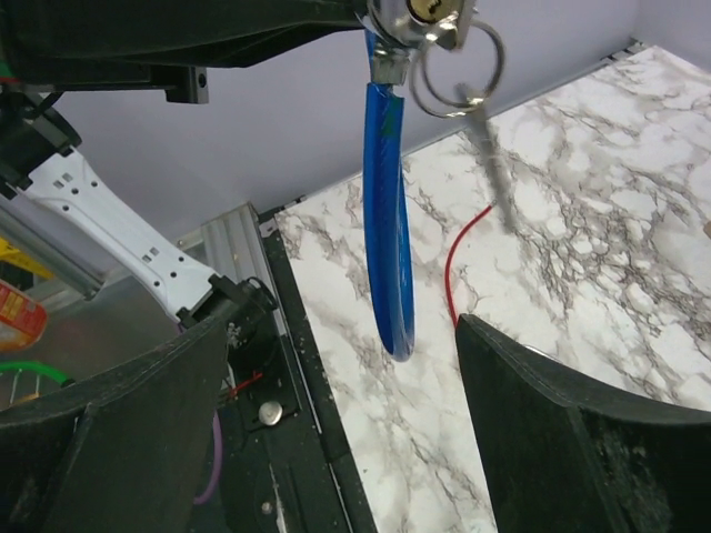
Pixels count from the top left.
Q: From the camera, how far is the surface at x=353, y=269?
A: 24.3 inches
Q: From the camera, how far is the surface at x=307, y=170?
A: 29.5 inches
Q: From the camera, how far is the surface at x=100, y=84?
A: 5.7 inches
Q: From the camera, how far is the surface at x=446, y=431?
A: 18.2 inches
Q: From the camera, how far is the surface at x=233, y=376?
A: 22.1 inches
